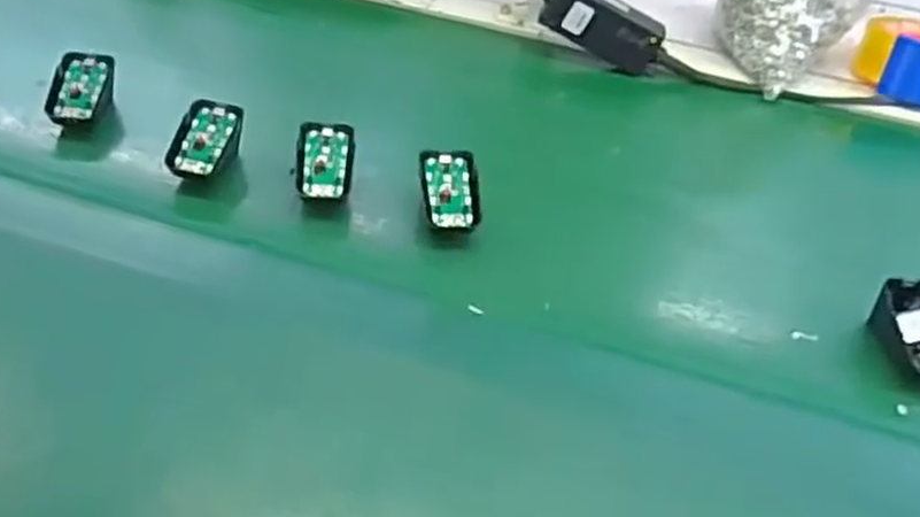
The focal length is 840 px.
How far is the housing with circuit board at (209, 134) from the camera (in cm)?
65.0
